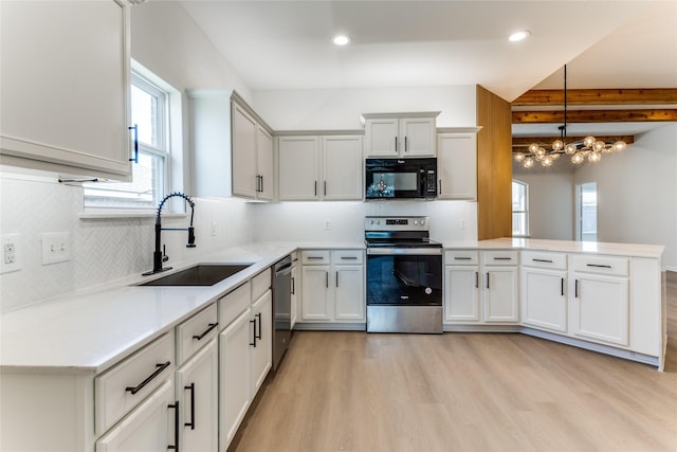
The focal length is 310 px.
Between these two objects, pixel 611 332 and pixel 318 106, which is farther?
pixel 318 106

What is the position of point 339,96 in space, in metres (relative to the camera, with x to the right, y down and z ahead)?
(0.01, -1.61, 3.91)

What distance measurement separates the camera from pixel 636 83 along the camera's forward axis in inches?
170

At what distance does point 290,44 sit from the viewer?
9.50 ft

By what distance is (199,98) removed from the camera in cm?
240

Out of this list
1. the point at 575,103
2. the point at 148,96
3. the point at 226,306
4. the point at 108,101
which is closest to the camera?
the point at 108,101

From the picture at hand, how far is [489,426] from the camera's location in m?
1.86

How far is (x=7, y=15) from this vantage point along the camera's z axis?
2.74 ft

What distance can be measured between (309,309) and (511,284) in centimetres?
212

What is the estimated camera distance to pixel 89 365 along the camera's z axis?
0.73m

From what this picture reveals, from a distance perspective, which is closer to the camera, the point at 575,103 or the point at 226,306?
the point at 226,306

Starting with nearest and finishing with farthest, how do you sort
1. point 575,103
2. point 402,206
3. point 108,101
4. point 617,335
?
point 108,101, point 617,335, point 402,206, point 575,103

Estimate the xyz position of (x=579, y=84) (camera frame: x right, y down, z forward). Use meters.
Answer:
(3.31, -1.95, 4.32)

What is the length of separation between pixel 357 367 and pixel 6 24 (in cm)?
264

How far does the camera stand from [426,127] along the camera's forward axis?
11.3ft

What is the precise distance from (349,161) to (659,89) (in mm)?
4761

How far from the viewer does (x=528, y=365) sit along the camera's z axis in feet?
8.49

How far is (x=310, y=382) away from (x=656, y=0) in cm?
387

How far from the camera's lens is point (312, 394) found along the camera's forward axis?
2.19m

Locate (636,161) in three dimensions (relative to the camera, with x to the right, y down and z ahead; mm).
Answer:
(6499, -1408, 6844)

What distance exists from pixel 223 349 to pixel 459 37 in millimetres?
3092

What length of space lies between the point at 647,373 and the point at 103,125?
3.84 meters
